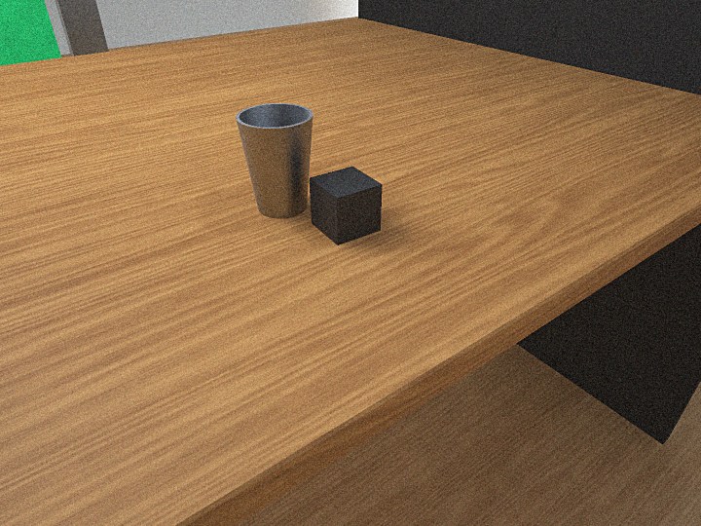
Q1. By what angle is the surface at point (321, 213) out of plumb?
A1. approx. 0 deg

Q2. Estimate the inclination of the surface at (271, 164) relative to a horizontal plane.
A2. approx. 84 deg

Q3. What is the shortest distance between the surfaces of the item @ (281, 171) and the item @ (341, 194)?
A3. approx. 0.6 in

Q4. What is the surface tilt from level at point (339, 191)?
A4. approx. 1 deg

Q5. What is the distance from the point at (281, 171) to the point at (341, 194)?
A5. approx. 2.5 in

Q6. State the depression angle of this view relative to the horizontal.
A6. approx. 35 deg

